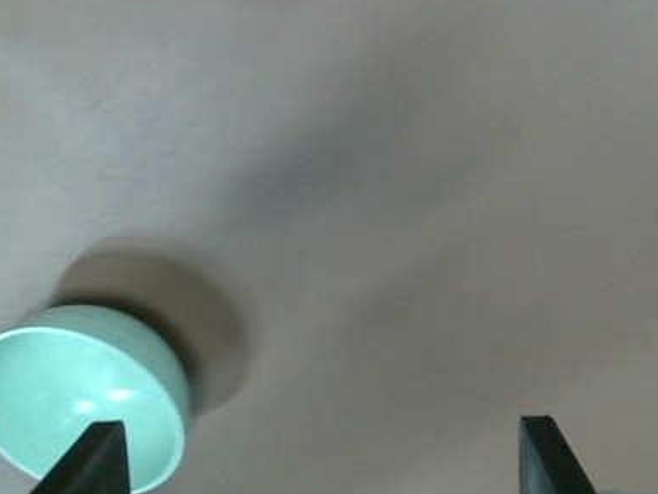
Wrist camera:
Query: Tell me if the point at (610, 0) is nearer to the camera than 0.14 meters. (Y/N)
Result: N.
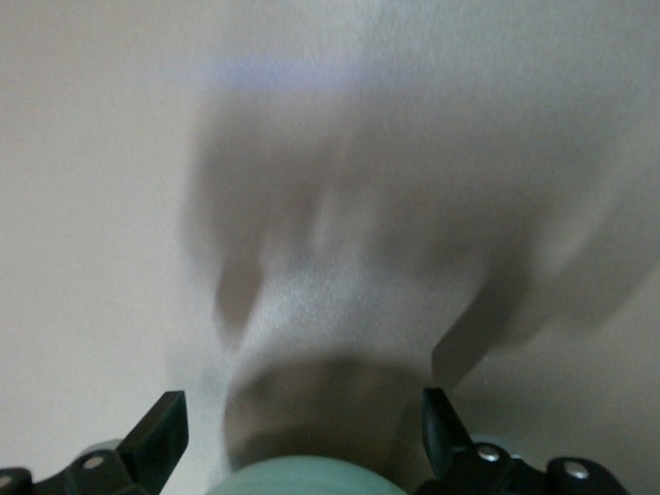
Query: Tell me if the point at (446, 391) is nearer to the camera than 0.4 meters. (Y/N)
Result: Y.
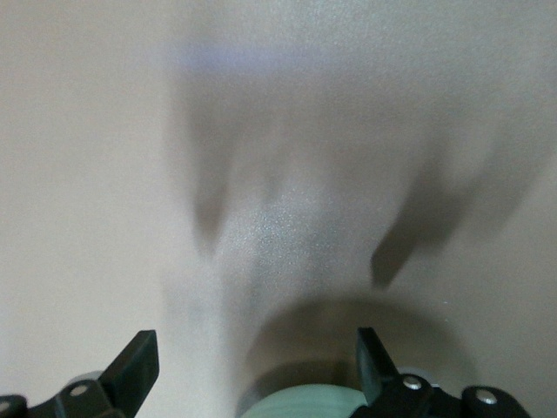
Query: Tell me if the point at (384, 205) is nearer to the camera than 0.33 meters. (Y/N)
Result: Y.
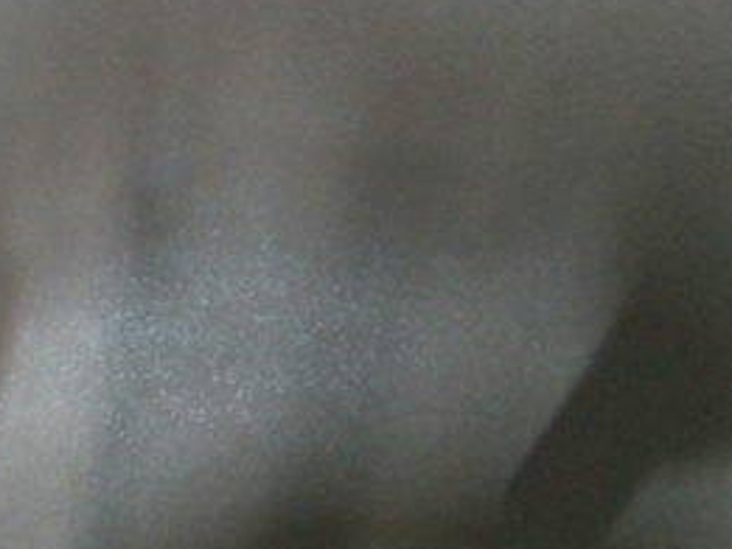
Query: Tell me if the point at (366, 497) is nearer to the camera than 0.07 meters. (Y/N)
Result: N.
